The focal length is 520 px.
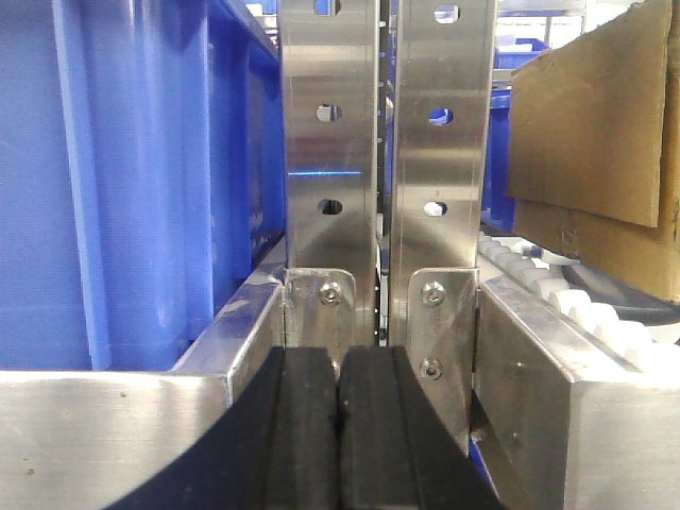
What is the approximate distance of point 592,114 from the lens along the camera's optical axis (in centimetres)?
39.3

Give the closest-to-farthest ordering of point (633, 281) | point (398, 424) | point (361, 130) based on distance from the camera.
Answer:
point (398, 424) → point (361, 130) → point (633, 281)

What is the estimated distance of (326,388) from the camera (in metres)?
0.088

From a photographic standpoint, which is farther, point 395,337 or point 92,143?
point 395,337

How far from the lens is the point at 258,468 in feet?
0.216

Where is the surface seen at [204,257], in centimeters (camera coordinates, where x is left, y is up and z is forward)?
(5.8, -1.3, 24.9)

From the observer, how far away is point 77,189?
0.627ft

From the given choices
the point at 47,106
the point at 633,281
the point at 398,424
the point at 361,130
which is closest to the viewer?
the point at 398,424

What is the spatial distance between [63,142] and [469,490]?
0.607 ft

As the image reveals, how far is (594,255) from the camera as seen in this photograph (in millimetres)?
397

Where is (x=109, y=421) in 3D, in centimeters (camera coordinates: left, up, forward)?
(7.0, -6.2, 17.0)

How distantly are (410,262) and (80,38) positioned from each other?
0.591 feet

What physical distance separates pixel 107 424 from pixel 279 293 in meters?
0.114

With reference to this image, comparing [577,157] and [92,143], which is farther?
[577,157]

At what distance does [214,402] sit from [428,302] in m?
0.144

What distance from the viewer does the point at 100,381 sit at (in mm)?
169

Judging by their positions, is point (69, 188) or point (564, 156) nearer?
point (69, 188)

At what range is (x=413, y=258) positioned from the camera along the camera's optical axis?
27.6cm

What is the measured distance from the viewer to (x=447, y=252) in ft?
0.905

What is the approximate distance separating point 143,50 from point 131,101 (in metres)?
0.019

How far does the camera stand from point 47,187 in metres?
0.200

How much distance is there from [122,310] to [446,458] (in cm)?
17.3

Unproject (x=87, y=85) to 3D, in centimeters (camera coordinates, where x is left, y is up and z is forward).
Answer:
(8.8, 5.3, 19.3)
